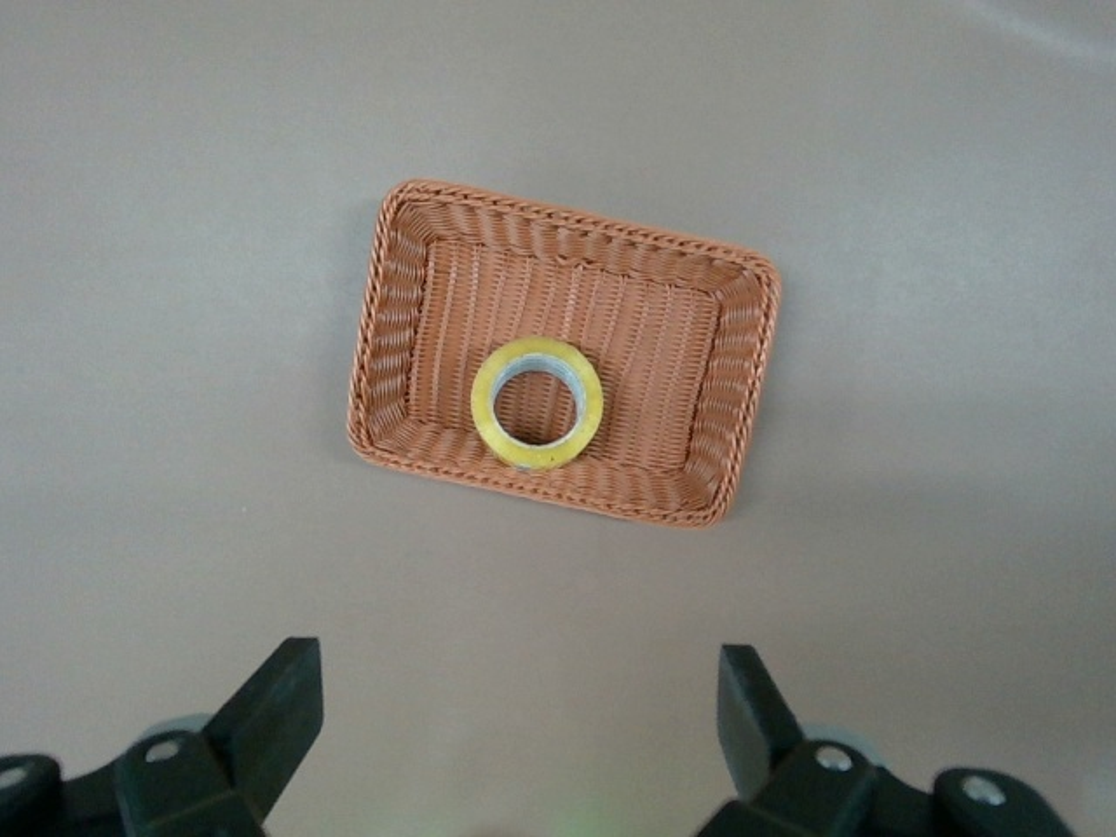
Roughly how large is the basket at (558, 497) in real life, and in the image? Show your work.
Real span ≈ 31.2 cm
Opposite edges: (362, 313), (757, 398)
Span in pixels = √((757 − 362)² + (398 − 313)²) = 404 px
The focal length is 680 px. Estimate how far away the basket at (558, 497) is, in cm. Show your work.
Distance = focal length × real span ÷ span in pixels = 680 × 31.2 ÷ 404 = 52.5 cm
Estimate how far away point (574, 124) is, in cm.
55.2
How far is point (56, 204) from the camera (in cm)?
55.7
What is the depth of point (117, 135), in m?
0.55
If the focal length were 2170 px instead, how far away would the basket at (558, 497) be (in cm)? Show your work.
Distance = focal length × real span ÷ span in pixels = 2170 × 31.2 ÷ 404 = 167.6 cm
